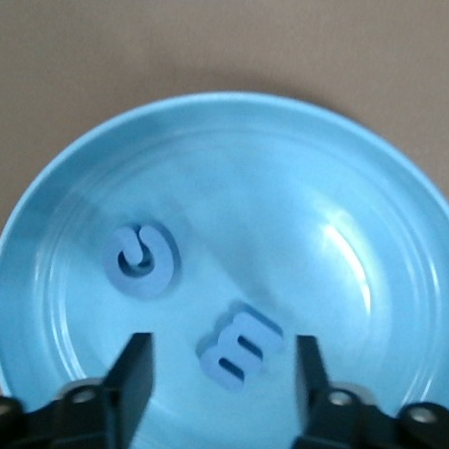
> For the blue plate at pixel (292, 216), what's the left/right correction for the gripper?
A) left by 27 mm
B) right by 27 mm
B
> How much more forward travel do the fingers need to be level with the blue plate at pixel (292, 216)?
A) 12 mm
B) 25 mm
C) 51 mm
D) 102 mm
B
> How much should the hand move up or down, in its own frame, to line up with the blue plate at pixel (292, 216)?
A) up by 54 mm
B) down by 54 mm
A
